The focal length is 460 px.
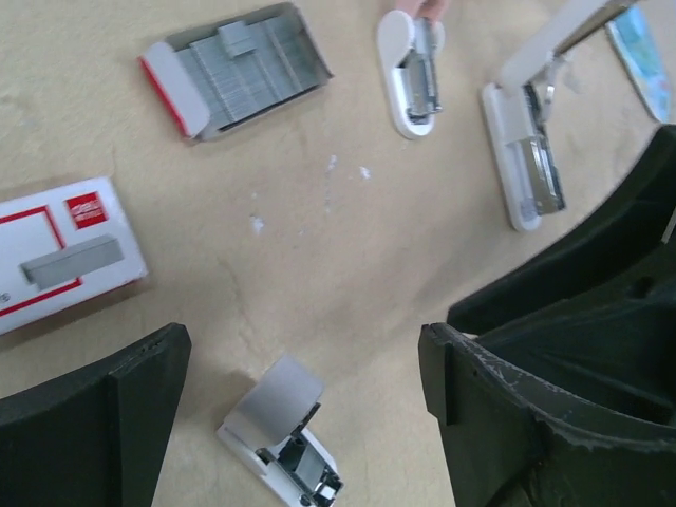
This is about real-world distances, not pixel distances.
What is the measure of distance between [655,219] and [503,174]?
0.468 feet

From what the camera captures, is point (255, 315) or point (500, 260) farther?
point (500, 260)

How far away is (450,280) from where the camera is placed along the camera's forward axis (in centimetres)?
27.7

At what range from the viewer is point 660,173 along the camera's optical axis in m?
0.168

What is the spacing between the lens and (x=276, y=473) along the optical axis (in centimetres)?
18.4

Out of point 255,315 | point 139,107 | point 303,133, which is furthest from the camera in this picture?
point 303,133

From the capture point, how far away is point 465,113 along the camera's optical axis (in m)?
0.300

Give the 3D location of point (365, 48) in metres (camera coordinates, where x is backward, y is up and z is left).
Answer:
(-0.251, 0.113, -0.015)

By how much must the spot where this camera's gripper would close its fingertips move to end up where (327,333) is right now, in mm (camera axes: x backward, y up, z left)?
(-70, -12, -4)

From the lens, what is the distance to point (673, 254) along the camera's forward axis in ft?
0.462

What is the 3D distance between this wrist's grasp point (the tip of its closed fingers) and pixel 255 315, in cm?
5.5

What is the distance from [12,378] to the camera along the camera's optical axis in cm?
14.2

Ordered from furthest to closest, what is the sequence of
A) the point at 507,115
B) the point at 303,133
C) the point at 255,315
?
the point at 507,115, the point at 303,133, the point at 255,315

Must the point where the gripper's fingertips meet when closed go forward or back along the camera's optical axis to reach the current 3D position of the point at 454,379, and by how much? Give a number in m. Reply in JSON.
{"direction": "back", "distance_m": 0.030}

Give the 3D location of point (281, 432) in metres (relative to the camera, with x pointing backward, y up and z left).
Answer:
(-0.128, -0.051, 0.016)

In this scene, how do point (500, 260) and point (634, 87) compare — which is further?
point (634, 87)

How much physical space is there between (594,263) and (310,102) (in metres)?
0.147

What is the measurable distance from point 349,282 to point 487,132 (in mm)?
162

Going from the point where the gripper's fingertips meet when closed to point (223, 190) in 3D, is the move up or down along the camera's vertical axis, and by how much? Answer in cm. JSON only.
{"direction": "up", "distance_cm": 5.3}

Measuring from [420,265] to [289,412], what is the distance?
15.3cm

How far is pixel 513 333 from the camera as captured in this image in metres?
0.173

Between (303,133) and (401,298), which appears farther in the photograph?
(401,298)

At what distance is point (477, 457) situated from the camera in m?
0.100

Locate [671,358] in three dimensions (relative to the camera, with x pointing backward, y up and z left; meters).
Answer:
(-0.156, -0.036, -0.115)

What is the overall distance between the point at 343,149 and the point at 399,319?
0.095m

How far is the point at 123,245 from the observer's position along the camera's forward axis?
0.495ft
